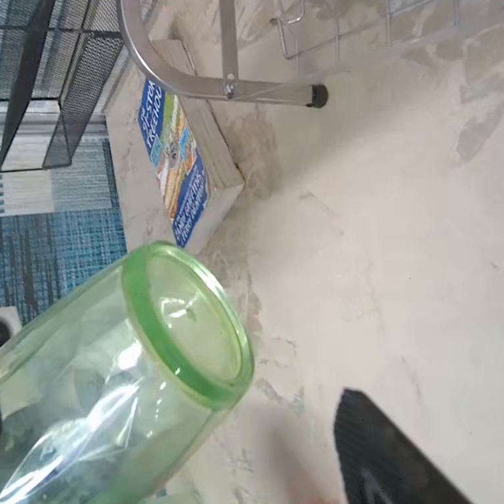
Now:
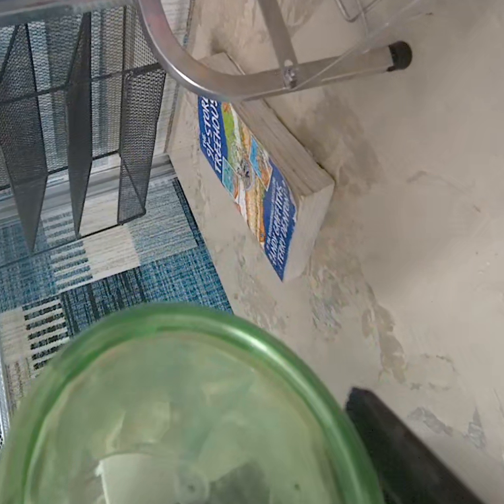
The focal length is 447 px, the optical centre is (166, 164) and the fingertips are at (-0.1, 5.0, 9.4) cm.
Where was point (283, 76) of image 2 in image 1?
[224, 86]
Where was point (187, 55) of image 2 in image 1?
[147, 40]
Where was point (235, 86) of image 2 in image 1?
[182, 82]
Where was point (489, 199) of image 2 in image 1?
[350, 227]
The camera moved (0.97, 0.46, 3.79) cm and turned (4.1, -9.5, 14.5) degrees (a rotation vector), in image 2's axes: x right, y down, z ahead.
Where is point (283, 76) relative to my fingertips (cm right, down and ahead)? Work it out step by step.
Same point in image 1: (224, 86)
Lens distortion: small
Without the rotation = (224, 86) rotated by (-4.1, 9.5, -14.5) degrees = (282, 95)
Disparity in y = 95 - 76 = 19 px
Pixels from centre = 95 - 164 = -69 px
Depth = (focal length · move down - pixels from centre · move ahead) / disparity = (447 · 0.46 - (-69) · 3.79) / 19 = (205.62 - (-261.51)) / 19 = 467.13 / 19 = 24.6 cm
Right of the camera ≈ 6.5 cm
Down from the camera ≈ -4.5 cm
Offset = (right, down, depth) - fingertips = (6.5, -4.5, 24.6) - (-0.1, 5.0, 9.4) = (6.6, -9.5, 15.2) cm
Between the fingers? no
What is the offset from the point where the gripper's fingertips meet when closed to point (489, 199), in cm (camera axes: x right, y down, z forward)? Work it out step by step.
Same point in image 1: (350, 227)
Lens distortion: small, but non-square pixels can throw off triangulation
Depth ≈ 24.2 cm
Right of the camera = (x - centre x) · depth / focal length = (489 - 166) · 24.2 / 447 = 17.5 cm
Down from the camera = (y - centre y) · depth / focal length = (199 - 164) · 24.2 / 447 = 1.9 cm
Offset = (right, down, depth) - fingertips = (17.5, 1.9, 24.2) - (-0.1, 5.0, 9.4) = (17.6, -3.1, 14.8) cm
Between the fingers? no
